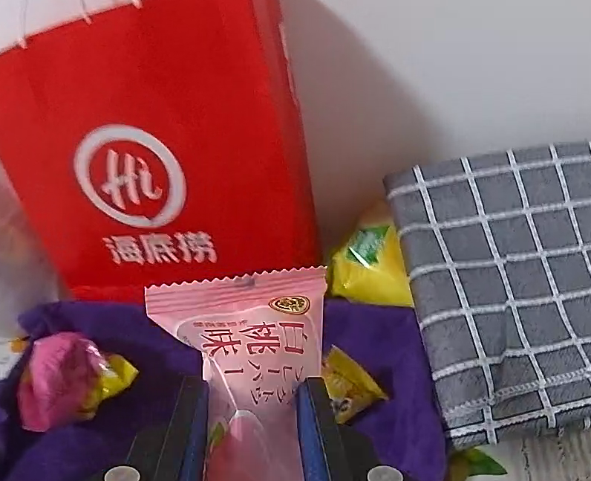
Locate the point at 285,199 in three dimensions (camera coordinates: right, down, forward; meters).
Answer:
(-0.007, -0.028, 0.313)

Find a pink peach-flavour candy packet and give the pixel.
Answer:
(245, 356)

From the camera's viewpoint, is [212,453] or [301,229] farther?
[301,229]

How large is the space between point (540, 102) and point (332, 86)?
19.3cm

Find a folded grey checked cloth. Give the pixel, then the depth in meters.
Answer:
[564, 274], 0.317 meters

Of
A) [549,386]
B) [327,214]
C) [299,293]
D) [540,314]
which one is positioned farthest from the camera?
[327,214]

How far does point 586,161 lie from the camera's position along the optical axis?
1.130ft

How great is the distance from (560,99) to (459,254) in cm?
18.9

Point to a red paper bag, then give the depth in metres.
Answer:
[156, 140], 0.286 metres

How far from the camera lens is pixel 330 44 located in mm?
354

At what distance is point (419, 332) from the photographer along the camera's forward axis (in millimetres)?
312

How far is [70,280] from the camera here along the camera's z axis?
1.257 ft

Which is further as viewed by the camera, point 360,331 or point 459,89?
point 459,89

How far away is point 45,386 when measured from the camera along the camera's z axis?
283 mm

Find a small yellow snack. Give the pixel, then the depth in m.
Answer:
(349, 378), 0.278 m

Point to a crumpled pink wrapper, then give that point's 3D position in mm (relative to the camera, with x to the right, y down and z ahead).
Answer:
(56, 378), at (-172, 98, 287)

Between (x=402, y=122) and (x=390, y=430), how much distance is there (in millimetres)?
255

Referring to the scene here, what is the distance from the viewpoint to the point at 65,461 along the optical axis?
11.29 inches

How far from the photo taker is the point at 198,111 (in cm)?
27.4

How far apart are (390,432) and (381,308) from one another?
0.094 metres

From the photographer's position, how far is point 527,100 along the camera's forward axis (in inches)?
14.37

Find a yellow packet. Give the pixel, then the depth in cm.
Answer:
[371,259], 36.1 cm

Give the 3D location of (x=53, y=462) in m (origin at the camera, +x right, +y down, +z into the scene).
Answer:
(-0.183, 0.169, 0.285)
